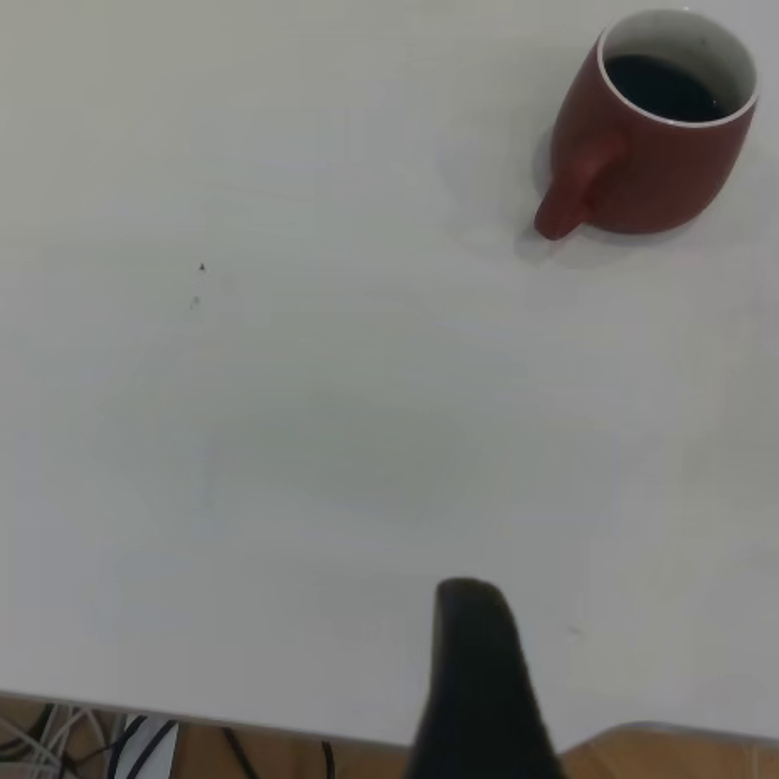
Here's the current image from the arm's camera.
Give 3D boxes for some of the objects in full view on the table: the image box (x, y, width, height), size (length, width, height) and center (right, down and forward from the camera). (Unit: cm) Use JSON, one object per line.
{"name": "red mug", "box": [535, 10, 222, 231], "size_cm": [10.8, 8.6, 9.1], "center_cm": [12.9, -13.3, 55.1]}

